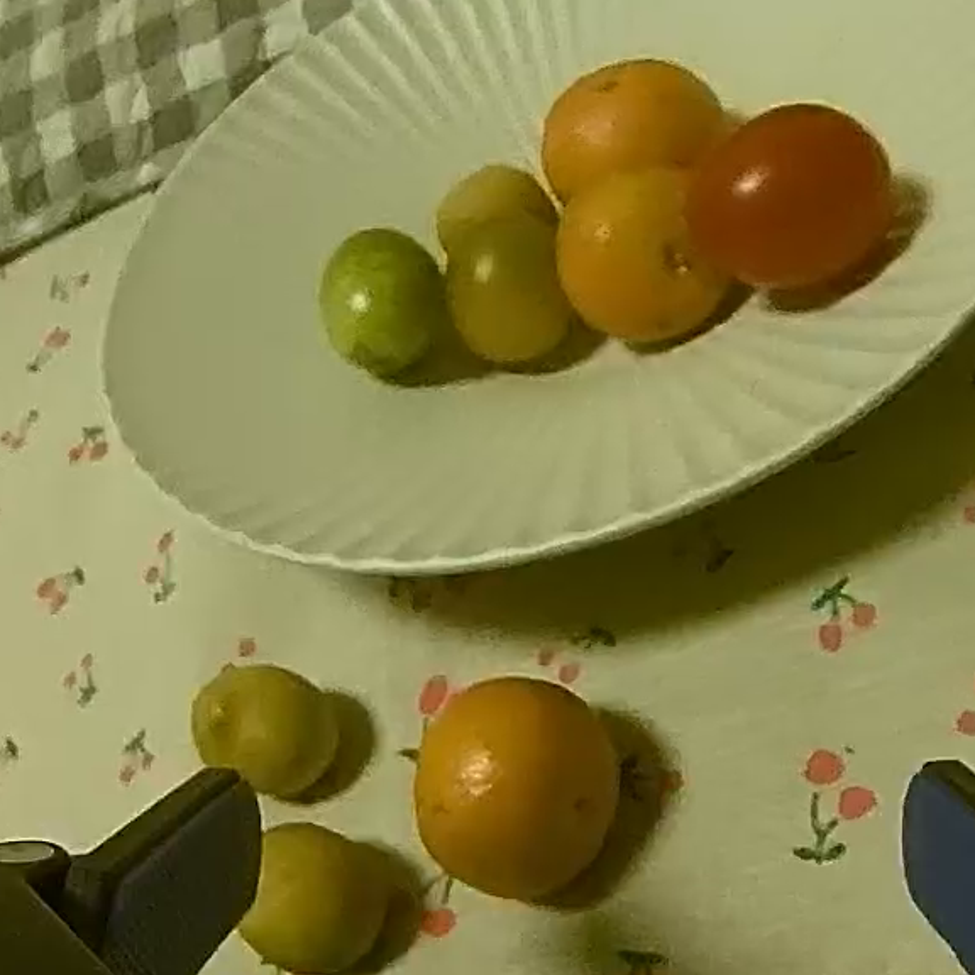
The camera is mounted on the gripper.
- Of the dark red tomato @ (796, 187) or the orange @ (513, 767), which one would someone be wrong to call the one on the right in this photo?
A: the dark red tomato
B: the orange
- B
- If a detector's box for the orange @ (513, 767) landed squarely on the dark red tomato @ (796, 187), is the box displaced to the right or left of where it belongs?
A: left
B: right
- B
